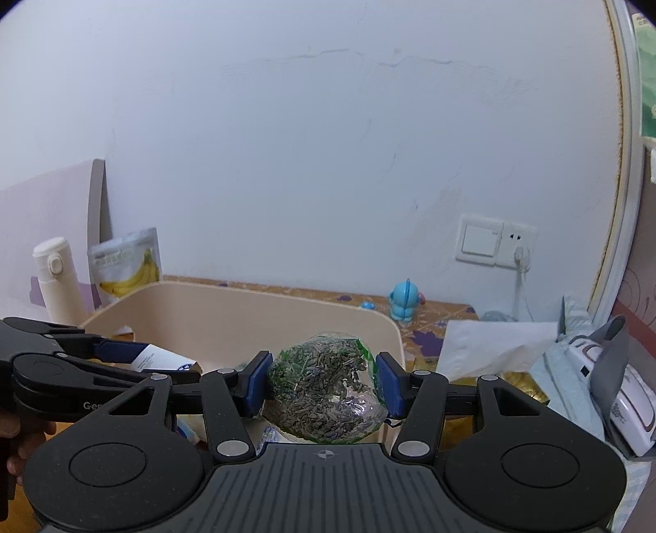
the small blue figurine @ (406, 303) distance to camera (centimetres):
48.7
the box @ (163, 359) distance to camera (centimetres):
21.2
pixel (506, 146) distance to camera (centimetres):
44.3
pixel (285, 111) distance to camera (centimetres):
47.5
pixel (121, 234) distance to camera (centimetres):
61.9
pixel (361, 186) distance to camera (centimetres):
51.8
